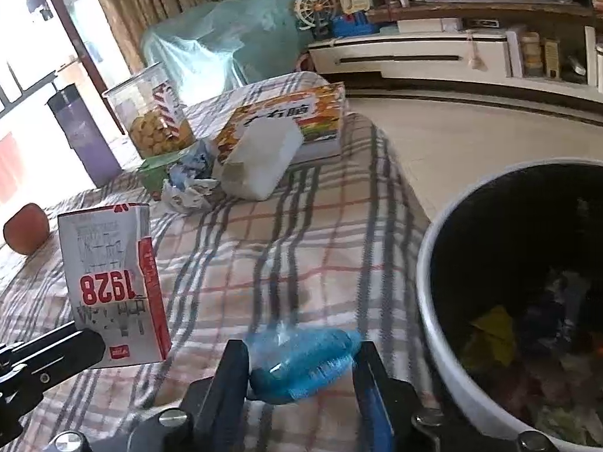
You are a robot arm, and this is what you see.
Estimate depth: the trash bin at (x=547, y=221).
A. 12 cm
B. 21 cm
B

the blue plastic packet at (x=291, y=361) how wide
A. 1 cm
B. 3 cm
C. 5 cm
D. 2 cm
B

